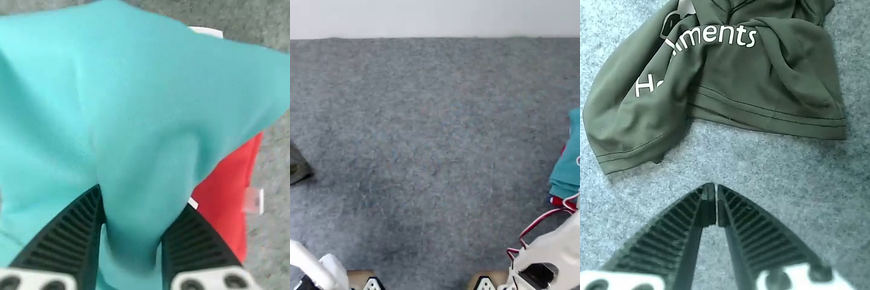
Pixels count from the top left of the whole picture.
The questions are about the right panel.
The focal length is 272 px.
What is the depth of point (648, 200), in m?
0.262
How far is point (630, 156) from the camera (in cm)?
24.4
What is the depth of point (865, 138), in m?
0.237
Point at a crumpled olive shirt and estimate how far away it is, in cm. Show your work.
Position in the image: (737, 73)
Edge pixels: (588, 95), (835, 57)
Span in the image = sqrt((835 - 588)^2 + (95 - 57)^2) = 250 px
Actual span: about 22.2 cm
Depth = focal length * actual span / span in the image = 272 * 22.2 / 250 = 24.2 cm
